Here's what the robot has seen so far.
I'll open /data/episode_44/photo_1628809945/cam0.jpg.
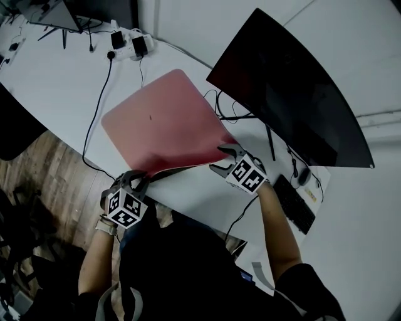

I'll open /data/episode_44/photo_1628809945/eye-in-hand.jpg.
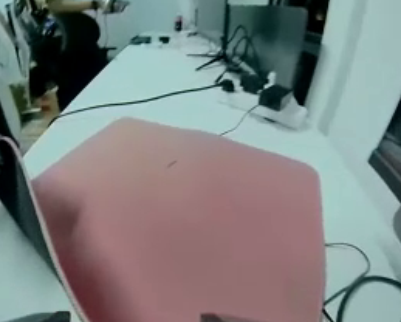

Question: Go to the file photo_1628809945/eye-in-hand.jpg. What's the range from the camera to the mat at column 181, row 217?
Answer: 27.7 cm

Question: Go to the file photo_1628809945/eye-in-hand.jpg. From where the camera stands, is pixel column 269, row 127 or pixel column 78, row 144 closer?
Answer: Pixel column 78, row 144

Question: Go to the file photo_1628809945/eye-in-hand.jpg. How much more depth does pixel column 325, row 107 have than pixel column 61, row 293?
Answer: 45.2 cm

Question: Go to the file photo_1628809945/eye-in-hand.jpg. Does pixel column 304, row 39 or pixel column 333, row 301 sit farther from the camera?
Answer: Pixel column 304, row 39

